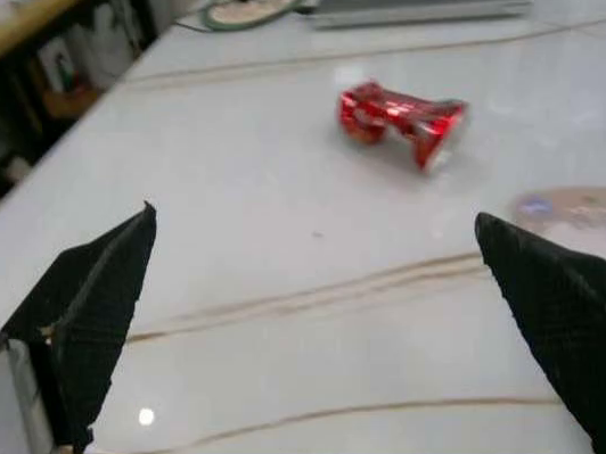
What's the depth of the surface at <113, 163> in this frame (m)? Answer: 0.45 meters
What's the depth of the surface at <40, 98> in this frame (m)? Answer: 2.01 meters
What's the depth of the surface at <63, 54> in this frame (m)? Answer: 2.53 meters
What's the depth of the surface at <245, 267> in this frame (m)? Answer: 0.32 meters
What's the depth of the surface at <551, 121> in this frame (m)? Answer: 0.38 meters
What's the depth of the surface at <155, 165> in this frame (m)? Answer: 0.43 meters
